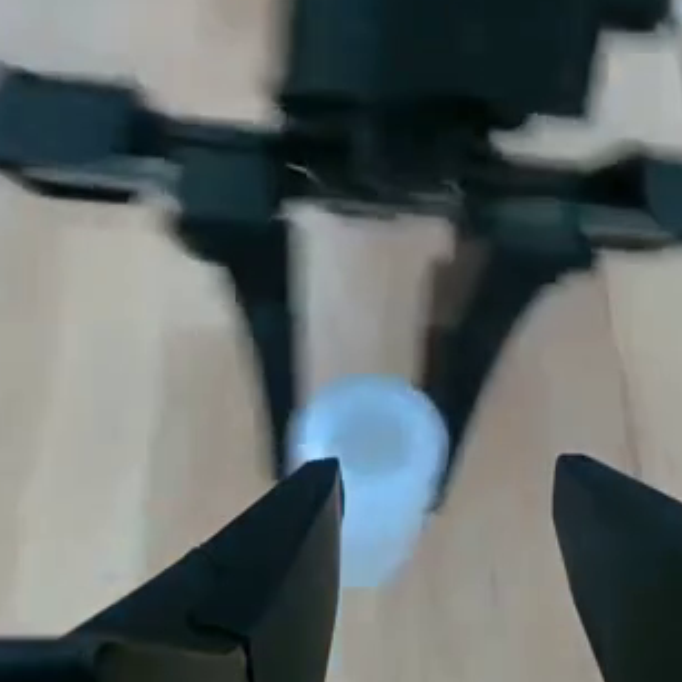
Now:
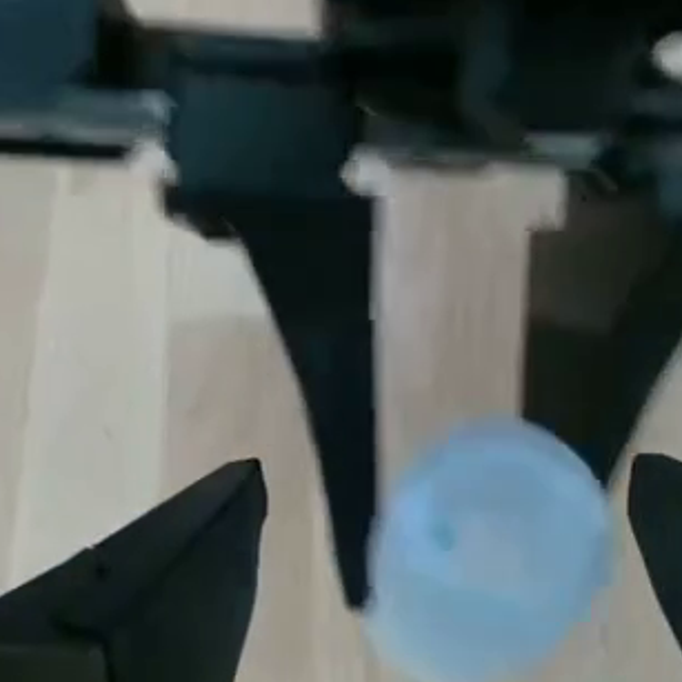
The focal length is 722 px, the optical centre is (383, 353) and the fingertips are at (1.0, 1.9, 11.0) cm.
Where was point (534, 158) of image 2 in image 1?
[422, 210]
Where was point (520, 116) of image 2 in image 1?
[391, 179]
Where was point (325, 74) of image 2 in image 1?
[265, 147]
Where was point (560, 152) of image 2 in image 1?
[436, 205]
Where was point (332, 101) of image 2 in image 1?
[269, 163]
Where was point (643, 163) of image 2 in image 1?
[486, 213]
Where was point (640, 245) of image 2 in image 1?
[485, 267]
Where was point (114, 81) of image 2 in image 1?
[138, 152]
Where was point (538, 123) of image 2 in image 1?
[408, 185]
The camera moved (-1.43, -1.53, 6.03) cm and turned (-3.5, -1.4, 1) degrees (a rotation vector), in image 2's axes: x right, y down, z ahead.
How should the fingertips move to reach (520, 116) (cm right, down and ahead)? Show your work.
Match in image 1: (391, 179)
Lens distortion: small
Corrected for the turn = (391, 179) rotated by (3.5, 1.4, -1) degrees = (405, 131)
Shift in x = 405 − 520 = -115 px
Pixels from centre = 405 − 383 = 22 px
Depth = (focal length × move right − pixels from centre × move ahead) ÷ shift = (722 × (-1.43) − 22 × 6.03) ÷ (-115) = (-1032.46 − 132.66) ÷ (-115) = -1165.12 ÷ (-115) = 10.1 cm
Right of the camera = (x − centre x) × depth ÷ focal length = (520 − 383) × 10.1 ÷ 722 = 1.9 cm
Down from the camera = (y − centre y) × depth ÷ focal length = (116 − 353) × 10.1 ÷ 722 = -3.3 cm
From the fingertips = (right, down, depth) − fingertips = (1.9, -3.3, 10.1) − (1.0, 1.9, 11.0) = (0.9, -5.2, -0.9) cm
Would closing now pinch that exact spot? no
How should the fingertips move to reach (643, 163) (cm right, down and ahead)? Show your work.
Match in image 1: (486, 213)
Lens distortion: small
Corrected for the turn = (486, 213) rotated by (3.5, 1.4, -1) degrees = (503, 164)
Shift in x = 503 − 643 = -140 px
Pixels from centre = 503 − 383 = 120 px
Depth = (focal length × move right − pixels from centre × move ahead) ÷ shift = (722 × (-1.43) − 120 × 6.03) ÷ (-140) = (-1032.46 − 723.6) ÷ (-140) = -1756.06 ÷ (-140) = 12.5 cm
Right of the camera = (x − centre x) × depth ÷ focal length = (643 − 383) × 12.5 ÷ 722 = 4.5 cm
Down from the camera = (y − centre y) × depth ÷ focal length = (163 − 353) × 12.5 ÷ 722 = -3.3 cm
From the fingertips = (right, down, depth) − fingertips = (4.5, -3.3, 12.5) − (1.0, 1.9, 11.0) = (3.5, -5.2, 1.5) cm
Would closing now pinch that exact spot? no
